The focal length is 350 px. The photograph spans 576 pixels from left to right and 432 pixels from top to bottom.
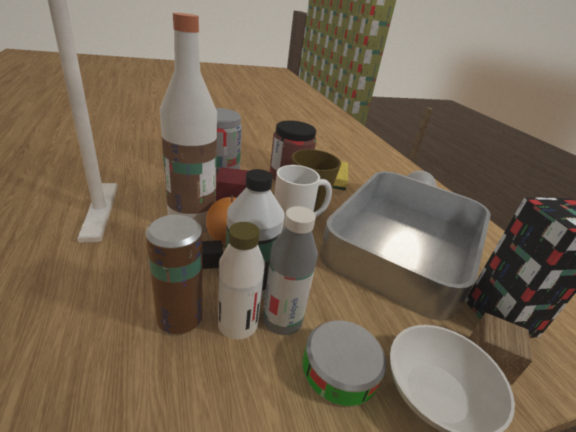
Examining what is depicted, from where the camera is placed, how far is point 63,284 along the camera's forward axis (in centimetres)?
43.5

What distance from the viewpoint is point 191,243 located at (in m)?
0.331

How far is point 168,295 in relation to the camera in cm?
35.6

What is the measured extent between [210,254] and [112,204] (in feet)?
0.761

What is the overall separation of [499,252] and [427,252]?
148mm

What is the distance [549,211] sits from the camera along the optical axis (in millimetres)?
382

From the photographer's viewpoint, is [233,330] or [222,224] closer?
[233,330]

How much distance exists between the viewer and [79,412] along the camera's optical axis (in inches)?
12.42

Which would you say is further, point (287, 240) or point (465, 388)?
point (465, 388)

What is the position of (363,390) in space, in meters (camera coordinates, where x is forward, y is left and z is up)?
(0.334, -0.073, -0.168)

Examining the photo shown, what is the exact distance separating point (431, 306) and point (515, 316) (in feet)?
0.307

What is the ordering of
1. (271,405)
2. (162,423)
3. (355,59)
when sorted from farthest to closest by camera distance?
(355,59), (271,405), (162,423)

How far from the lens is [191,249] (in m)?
0.334

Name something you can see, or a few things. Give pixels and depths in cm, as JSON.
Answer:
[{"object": "block", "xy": [504, 345], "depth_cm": 38.1}, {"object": "bowl", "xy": [451, 381], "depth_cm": 38.5}, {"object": "cube", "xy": [212, 253], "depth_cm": 47.6}, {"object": "bottle", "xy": [189, 129], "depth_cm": 45.4}]

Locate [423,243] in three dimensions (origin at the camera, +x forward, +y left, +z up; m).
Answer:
(0.603, -0.234, -0.048)

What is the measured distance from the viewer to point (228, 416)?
32.8cm

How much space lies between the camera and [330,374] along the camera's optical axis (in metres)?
0.340

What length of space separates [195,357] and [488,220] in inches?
19.80
